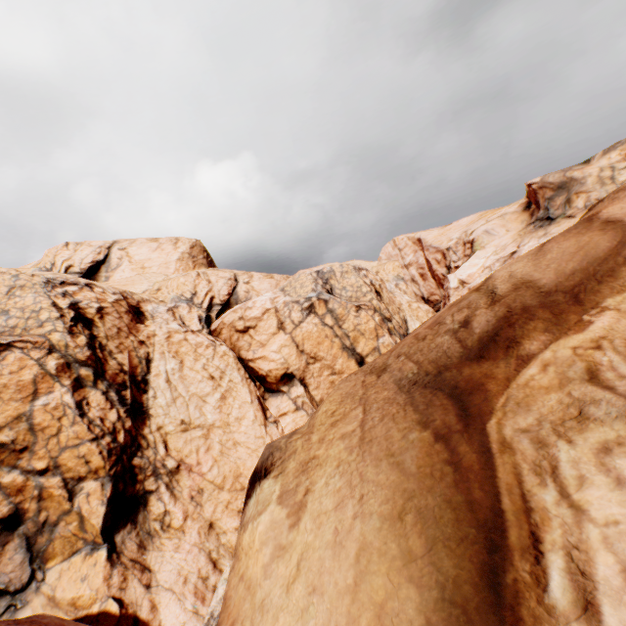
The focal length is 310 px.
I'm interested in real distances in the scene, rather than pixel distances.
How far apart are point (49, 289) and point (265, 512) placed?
24831 mm

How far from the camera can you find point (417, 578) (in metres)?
2.29

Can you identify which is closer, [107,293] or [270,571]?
[270,571]

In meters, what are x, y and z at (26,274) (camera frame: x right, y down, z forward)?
(-18.92, -2.56, 20.70)

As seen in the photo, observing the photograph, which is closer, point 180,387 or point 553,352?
point 553,352

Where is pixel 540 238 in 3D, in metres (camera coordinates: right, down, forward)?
(21.31, -7.01, 29.33)

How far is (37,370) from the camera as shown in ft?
59.3

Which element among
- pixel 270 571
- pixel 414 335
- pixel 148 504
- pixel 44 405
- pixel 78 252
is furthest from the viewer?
pixel 78 252

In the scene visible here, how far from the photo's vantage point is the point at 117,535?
715 inches

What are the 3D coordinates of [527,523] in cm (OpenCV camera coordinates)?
(164, 161, 239)

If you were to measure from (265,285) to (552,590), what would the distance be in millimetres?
37868

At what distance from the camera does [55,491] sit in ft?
55.7

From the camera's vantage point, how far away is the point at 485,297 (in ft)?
17.2

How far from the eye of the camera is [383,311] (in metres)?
36.5

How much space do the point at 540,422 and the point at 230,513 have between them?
23.4 m

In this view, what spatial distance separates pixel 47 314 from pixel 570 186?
1744 inches

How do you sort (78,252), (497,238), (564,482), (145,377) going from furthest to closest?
(78,252), (497,238), (145,377), (564,482)

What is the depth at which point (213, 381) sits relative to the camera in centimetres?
2728

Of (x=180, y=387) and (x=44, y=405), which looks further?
(x=180, y=387)

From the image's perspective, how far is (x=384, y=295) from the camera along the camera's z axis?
131 ft

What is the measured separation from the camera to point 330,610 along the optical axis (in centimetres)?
235

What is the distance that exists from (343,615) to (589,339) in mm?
3834

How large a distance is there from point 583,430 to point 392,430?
70.0 inches
